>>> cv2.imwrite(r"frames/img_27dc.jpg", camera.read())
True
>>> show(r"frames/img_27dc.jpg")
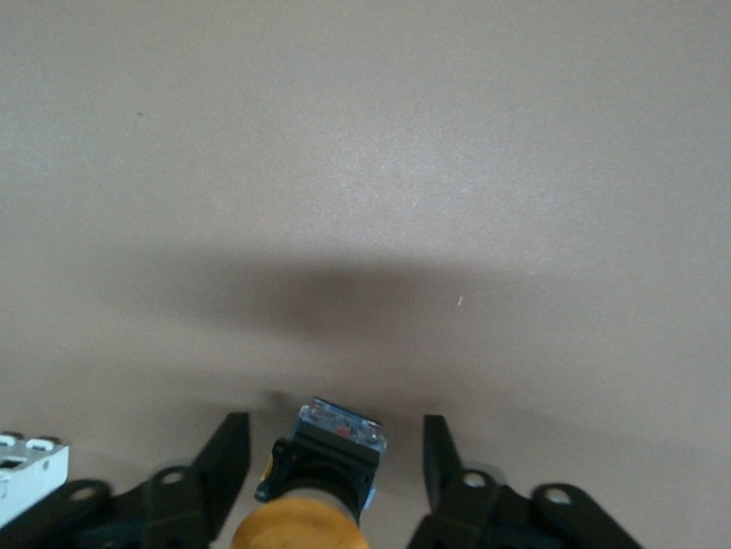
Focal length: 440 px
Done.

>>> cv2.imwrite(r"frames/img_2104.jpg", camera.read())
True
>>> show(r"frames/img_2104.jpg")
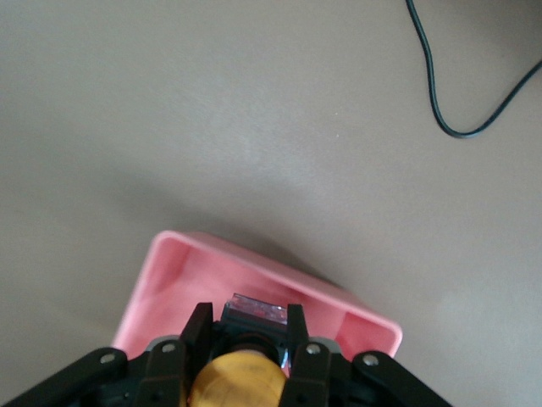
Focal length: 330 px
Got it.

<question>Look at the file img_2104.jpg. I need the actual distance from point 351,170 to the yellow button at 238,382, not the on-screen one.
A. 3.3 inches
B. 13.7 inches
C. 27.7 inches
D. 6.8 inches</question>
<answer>D</answer>
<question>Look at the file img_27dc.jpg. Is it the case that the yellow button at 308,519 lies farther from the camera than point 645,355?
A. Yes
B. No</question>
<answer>B</answer>
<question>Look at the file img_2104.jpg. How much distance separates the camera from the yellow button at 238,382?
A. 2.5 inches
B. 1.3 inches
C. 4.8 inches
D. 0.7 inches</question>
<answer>C</answer>
